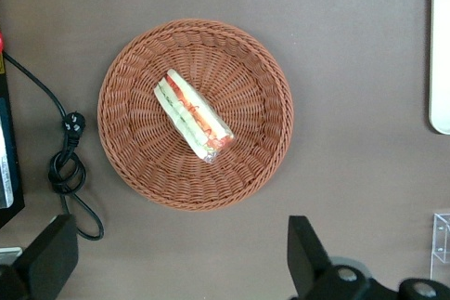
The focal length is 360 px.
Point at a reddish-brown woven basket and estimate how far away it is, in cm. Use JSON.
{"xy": [225, 63], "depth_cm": 56.1}
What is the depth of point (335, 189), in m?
0.616
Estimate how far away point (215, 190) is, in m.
0.574
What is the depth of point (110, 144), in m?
0.544
